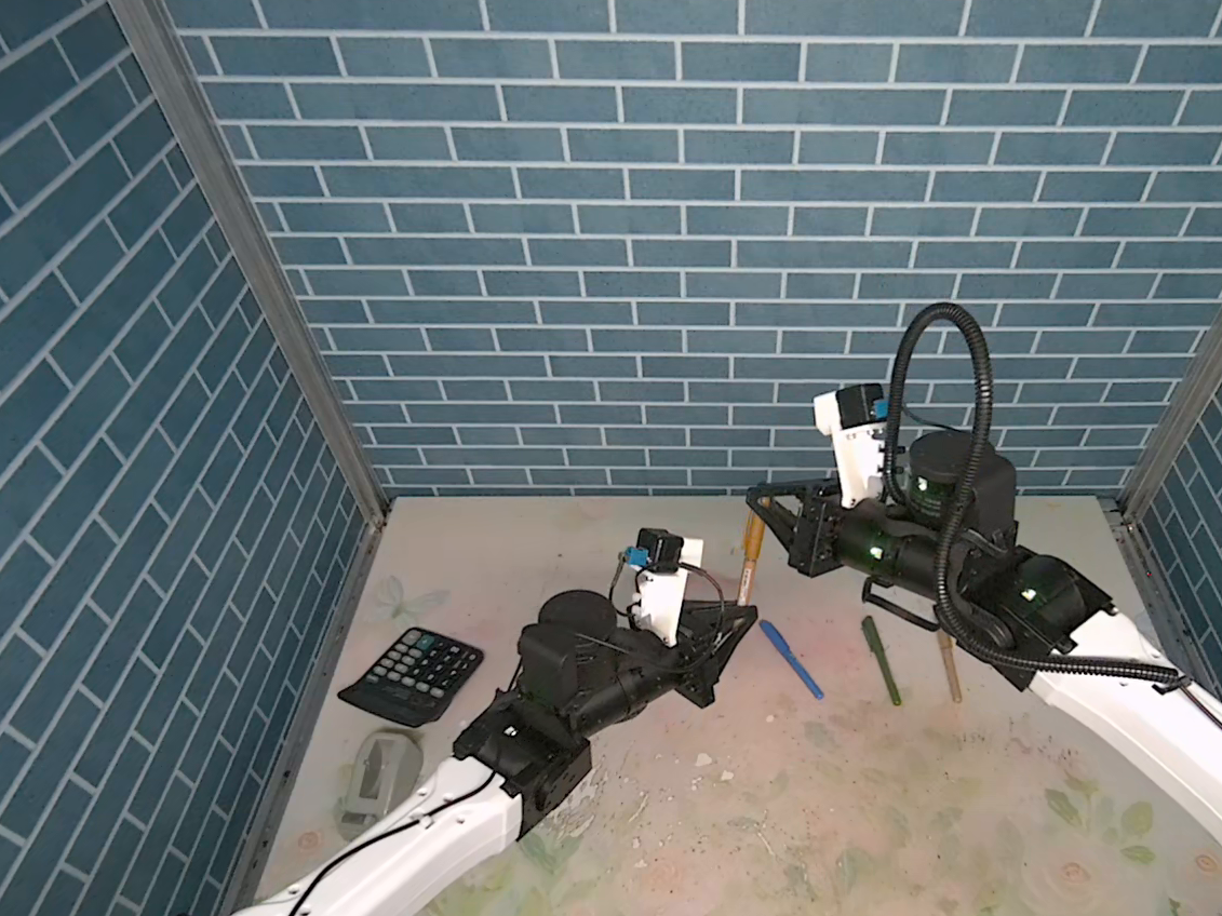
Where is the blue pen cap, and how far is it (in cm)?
(773, 634), 107.8 cm
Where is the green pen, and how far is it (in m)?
(890, 677), 1.035 m
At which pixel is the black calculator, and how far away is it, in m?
(415, 681), 1.006 m
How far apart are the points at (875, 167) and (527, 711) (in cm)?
69.6
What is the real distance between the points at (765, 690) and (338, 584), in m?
0.659
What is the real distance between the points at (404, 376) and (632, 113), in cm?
48.1
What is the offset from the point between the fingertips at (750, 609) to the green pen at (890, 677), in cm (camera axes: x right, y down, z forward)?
19.2, 10.2, 30.1
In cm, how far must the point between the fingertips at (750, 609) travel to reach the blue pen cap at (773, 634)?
35.1
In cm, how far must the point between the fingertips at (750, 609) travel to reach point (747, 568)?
4.5
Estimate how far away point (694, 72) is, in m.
0.807
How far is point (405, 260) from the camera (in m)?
0.966
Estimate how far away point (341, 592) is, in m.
1.189
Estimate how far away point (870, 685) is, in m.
1.036
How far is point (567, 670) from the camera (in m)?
0.562
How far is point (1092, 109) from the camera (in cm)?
83.9
